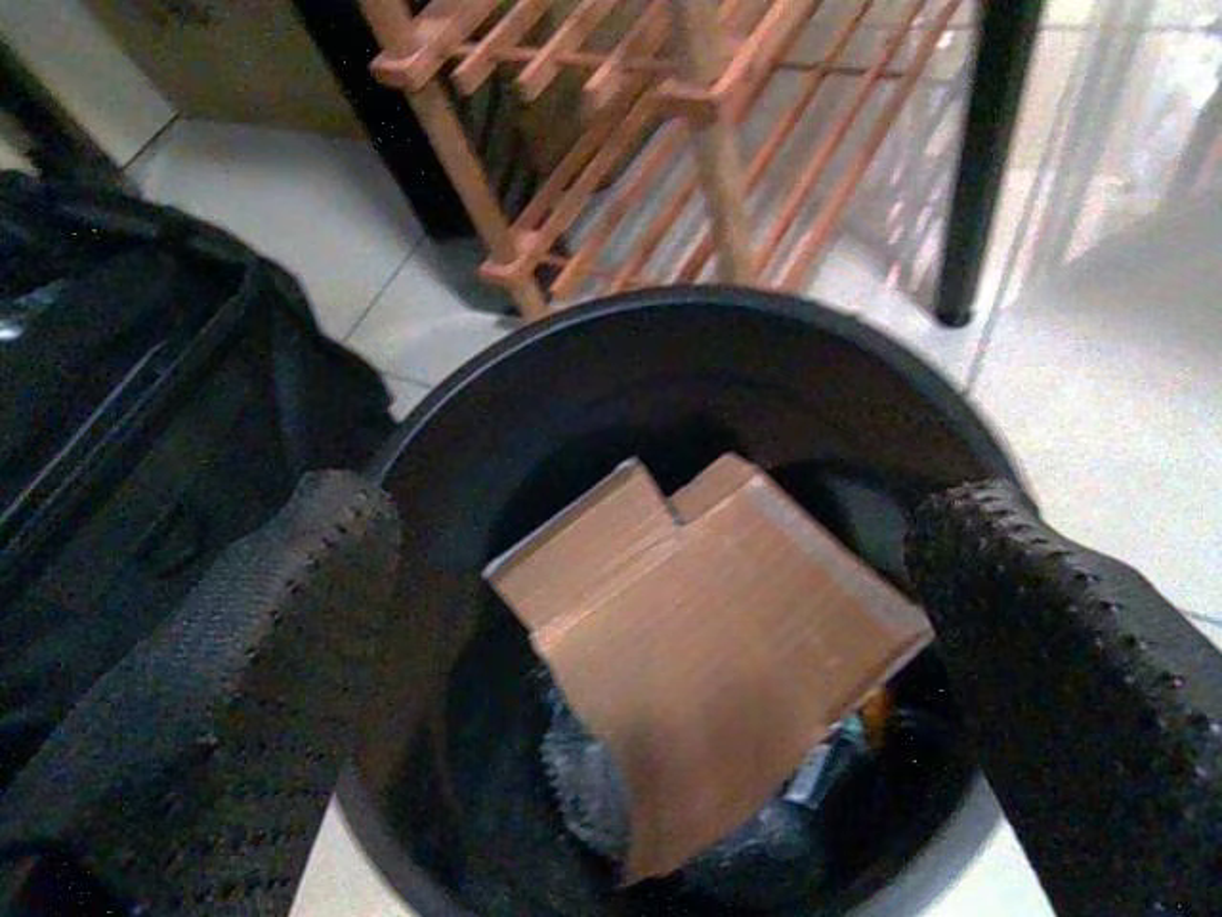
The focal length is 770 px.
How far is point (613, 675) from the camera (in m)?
0.38
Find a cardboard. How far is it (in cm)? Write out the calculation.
Position in the image: (737, 642)
Opposite edges: (582, 496), (792, 770)
Apparent span = √((792 - 582)² + (770 - 496)²) = 345 px
Actual span ≈ 15.7 cm
Distance from the camera = focal length · actual span / apparent span = 770 · 15.7 / 345 = 35.0 cm
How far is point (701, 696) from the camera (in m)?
0.36
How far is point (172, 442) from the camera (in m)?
0.42
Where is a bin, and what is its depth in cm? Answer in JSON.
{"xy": [669, 316], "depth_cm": 31.7}
